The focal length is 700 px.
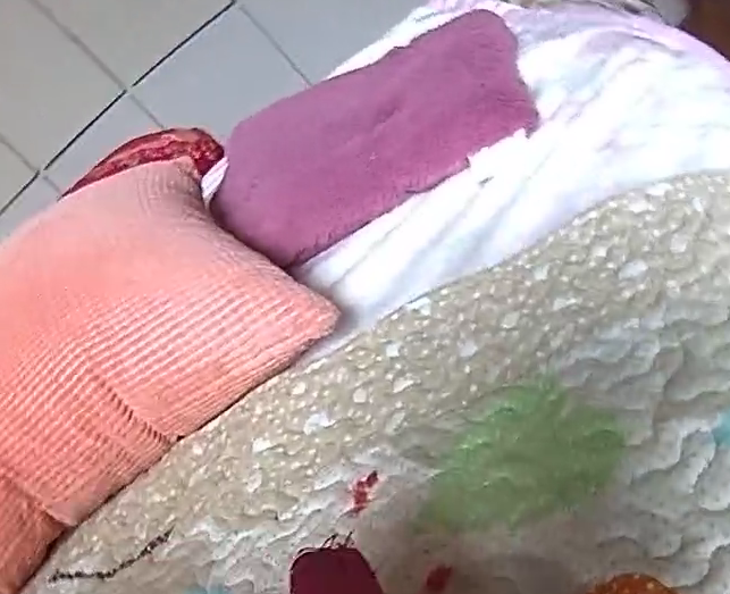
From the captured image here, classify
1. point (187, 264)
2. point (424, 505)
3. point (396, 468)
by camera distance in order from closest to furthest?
point (424, 505), point (396, 468), point (187, 264)

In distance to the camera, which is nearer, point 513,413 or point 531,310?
point 513,413

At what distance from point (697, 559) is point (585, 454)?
2.56 inches

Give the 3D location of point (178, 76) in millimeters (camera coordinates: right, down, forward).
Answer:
(-484, -641, 1871)

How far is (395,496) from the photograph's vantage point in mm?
300

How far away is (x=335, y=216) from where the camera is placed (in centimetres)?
58.4

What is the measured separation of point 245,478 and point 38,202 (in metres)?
2.035

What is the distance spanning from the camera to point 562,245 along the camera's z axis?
372 mm

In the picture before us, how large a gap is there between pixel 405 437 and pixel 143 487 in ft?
0.698

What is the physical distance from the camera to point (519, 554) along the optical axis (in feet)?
0.756

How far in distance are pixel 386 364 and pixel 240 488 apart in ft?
0.354

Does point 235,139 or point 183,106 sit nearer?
point 235,139

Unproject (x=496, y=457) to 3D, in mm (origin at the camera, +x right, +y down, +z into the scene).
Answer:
(55, 63, 279)

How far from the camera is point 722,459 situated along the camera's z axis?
21.2 cm

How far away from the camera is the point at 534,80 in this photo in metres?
0.575

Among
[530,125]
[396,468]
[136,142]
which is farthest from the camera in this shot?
[136,142]

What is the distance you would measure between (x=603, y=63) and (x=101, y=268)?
0.425 m

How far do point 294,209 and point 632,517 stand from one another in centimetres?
45.1

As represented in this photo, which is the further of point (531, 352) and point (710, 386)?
point (531, 352)

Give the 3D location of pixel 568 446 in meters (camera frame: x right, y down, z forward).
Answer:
(0.079, 0.053, 0.257)

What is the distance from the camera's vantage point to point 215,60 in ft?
6.038

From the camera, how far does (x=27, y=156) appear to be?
2.024m

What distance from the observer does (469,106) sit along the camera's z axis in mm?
553
